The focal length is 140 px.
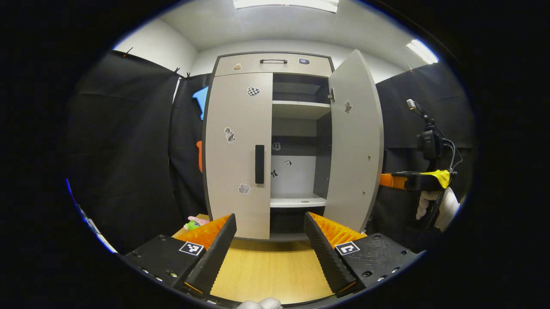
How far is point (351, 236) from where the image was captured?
8.0 cm

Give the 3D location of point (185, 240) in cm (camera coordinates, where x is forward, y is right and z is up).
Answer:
(6.8, -6.7, -7.2)

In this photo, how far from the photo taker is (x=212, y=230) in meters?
0.099

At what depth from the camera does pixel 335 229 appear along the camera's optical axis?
0.097 meters

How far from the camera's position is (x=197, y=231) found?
0.087 metres

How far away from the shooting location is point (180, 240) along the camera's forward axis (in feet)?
0.202

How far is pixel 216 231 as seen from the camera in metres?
0.099

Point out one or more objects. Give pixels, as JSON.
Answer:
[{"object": "shelves", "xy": [298, 110]}, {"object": "black vertical handle", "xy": [259, 164]}, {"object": "grey shoe cabinet", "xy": [275, 64]}]

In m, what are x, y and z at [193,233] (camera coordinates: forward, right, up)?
(0.082, -0.067, -0.073)

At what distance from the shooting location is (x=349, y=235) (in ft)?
0.266

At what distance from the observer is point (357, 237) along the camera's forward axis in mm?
75
